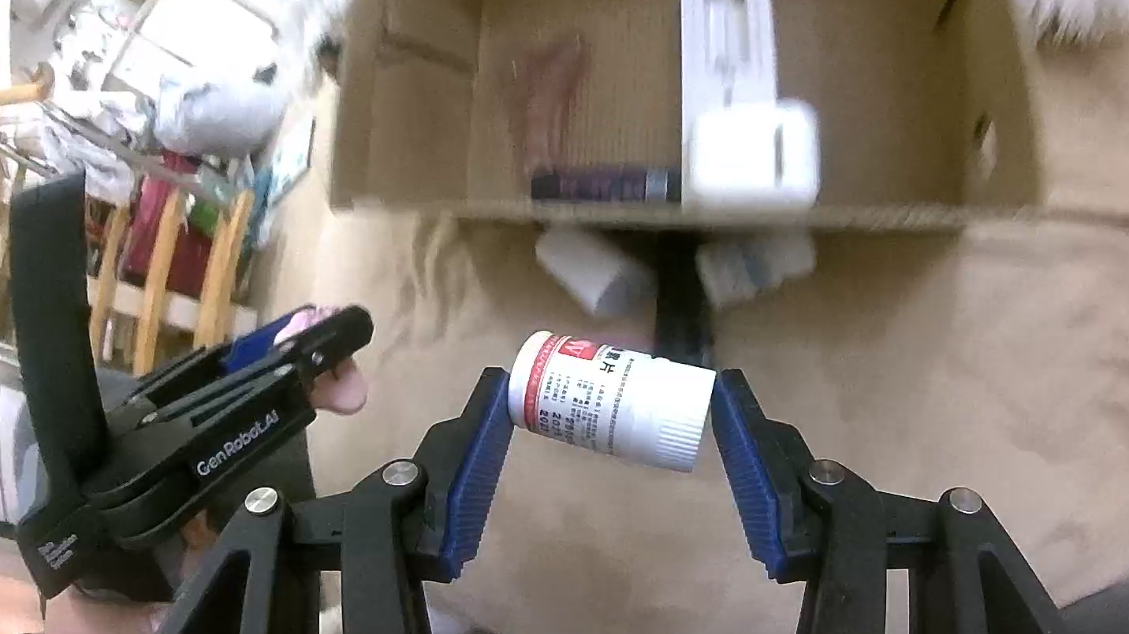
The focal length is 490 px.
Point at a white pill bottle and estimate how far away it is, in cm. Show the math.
Pixel: (610, 402)
Edges: (593, 451), (620, 348)
Apparent size = sqrt((620 - 593)**2 + (451 - 348)**2) = 106 px
Real size ~ 2.6 cm
Depth = focal length * real size / apparent size = 490 * 2.6 / 106 = 12.0 cm
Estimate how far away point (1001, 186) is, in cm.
12.0
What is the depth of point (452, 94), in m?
0.275
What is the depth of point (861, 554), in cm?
5.4
